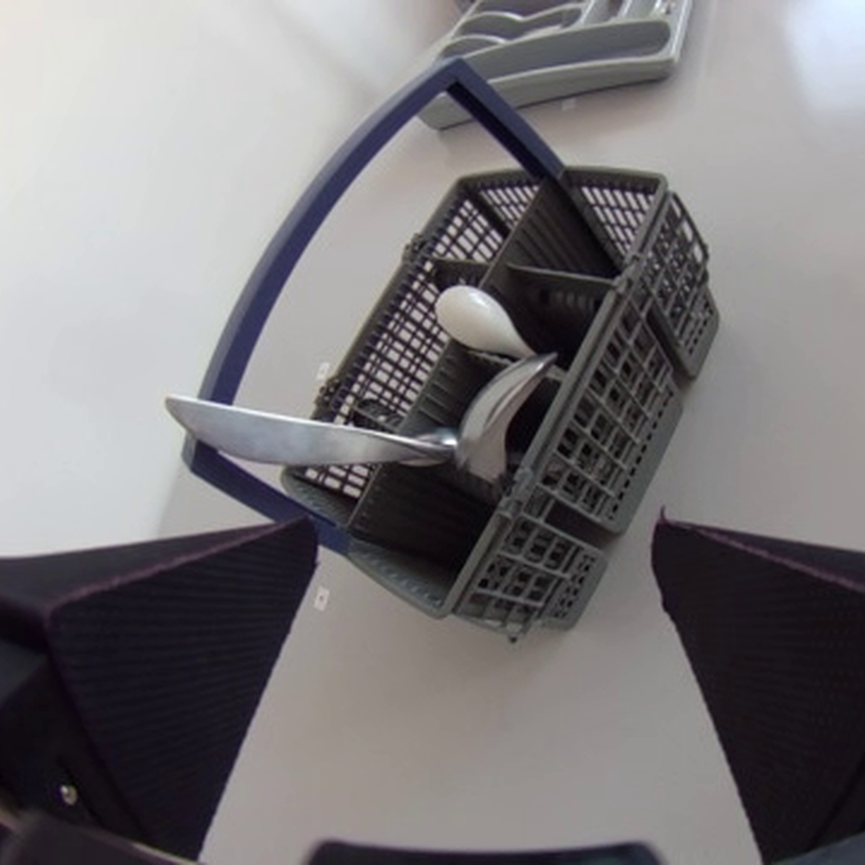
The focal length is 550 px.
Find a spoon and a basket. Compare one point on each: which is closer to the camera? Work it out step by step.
Spoon: at (469, 313), depth ≈ 25.4 cm
Basket: at (570, 239), depth ≈ 29.6 cm
Compare the depths: 25.4 < 29.6
Closer to the camera: spoon
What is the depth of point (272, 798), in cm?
33.5
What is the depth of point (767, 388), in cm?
27.7
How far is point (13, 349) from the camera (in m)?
0.482
